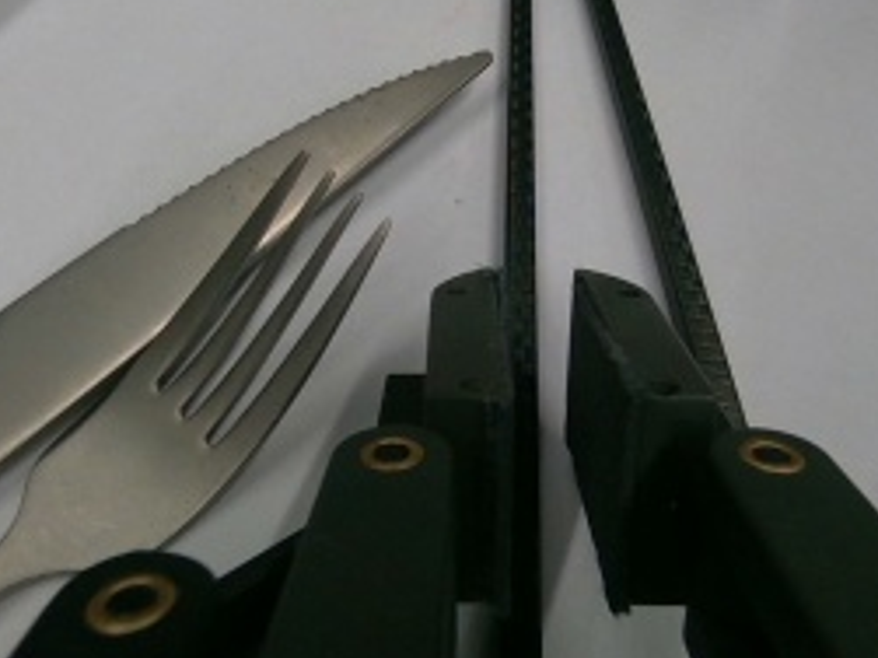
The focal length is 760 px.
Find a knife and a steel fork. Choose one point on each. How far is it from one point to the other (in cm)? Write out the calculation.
Knife: pixel (43, 355), depth ≈ 11.1 cm
Steel fork: pixel (120, 484), depth ≈ 10.4 cm
Difference across the image ≈ 2.3 cm
Depth difference = 11.1 - 10.4 = 0.7 cm
Distance = sqrt(difference across the image^2 + depth difference^2) = sqrt(2.3^2 + 0.7^2) = 2.4 cm
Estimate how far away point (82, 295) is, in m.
0.12
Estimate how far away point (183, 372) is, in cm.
11.4
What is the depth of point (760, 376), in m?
0.12
